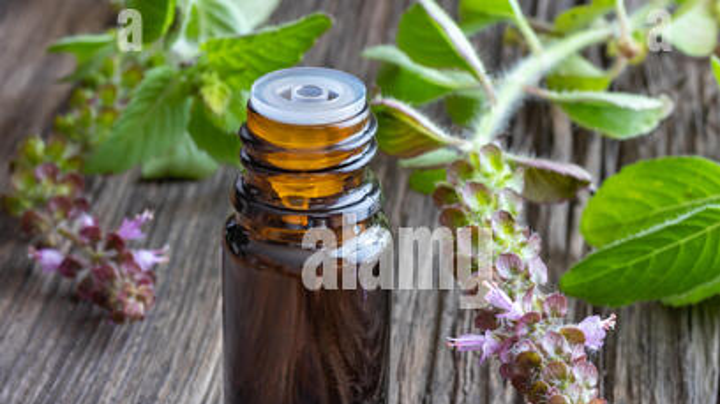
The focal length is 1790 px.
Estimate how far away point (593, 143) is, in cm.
37.5
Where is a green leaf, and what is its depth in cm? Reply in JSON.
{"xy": [655, 261], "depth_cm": 30.1}
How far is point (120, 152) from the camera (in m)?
0.33
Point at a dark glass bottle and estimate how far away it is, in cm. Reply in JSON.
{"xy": [290, 321], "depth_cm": 26.9}
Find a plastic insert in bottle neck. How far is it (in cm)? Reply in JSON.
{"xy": [307, 96], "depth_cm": 25.9}
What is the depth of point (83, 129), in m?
0.36
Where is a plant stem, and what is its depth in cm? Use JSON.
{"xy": [530, 78], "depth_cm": 36.0}
